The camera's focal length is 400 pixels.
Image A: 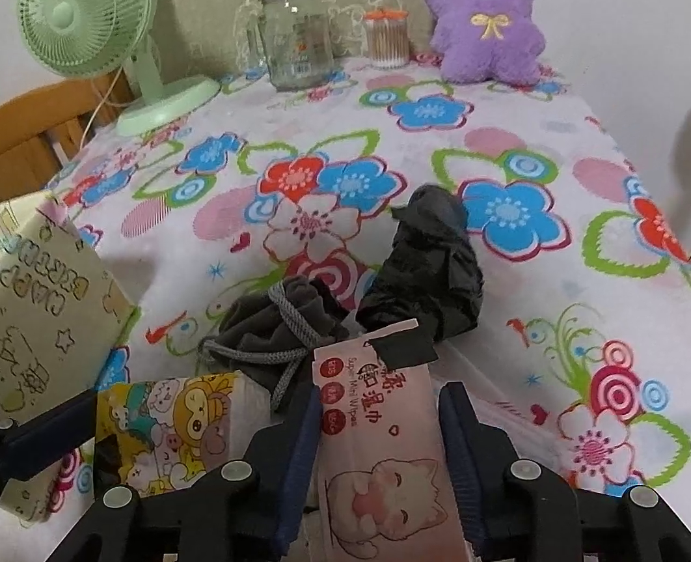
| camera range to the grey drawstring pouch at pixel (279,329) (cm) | 17.0 |
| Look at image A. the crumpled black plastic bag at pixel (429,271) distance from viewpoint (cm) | 17.7 |
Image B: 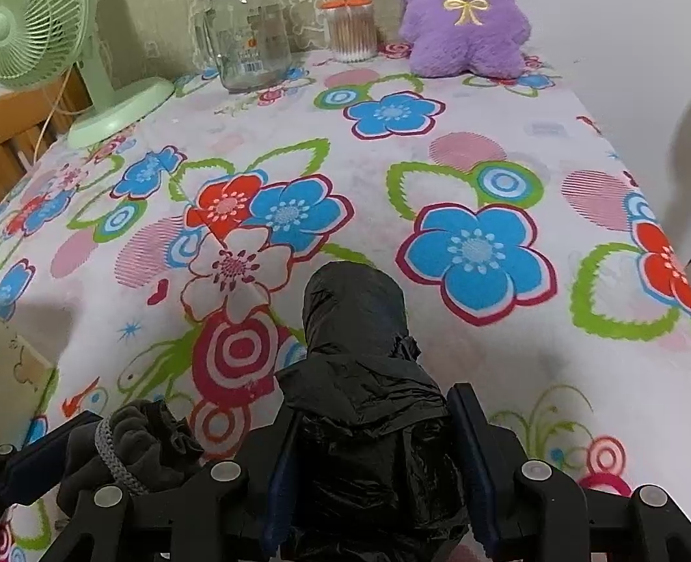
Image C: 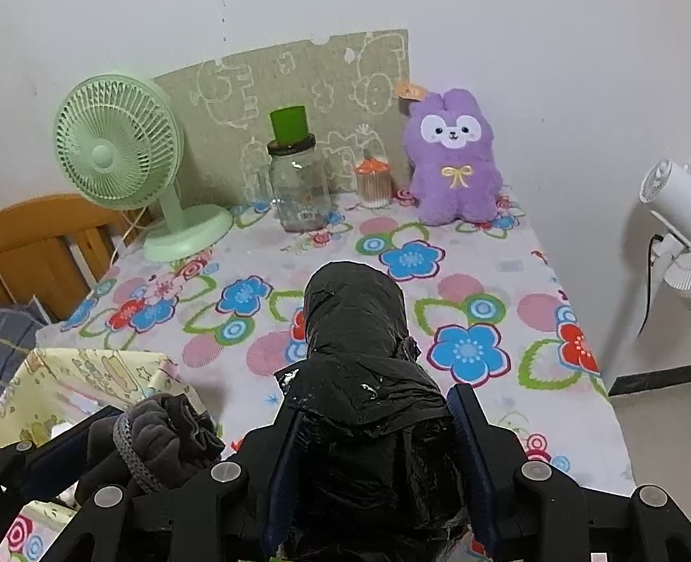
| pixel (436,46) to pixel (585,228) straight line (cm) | 46.3 |
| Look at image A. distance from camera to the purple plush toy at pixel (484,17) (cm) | 36.5 |
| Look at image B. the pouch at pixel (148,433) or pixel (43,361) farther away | pixel (43,361) |
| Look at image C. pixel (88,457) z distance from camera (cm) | 11.0 |
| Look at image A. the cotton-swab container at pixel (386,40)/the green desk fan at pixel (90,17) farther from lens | cotton-swab container |
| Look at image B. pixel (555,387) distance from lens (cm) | 14.3 |
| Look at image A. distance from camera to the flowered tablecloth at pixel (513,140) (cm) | 30.8 |
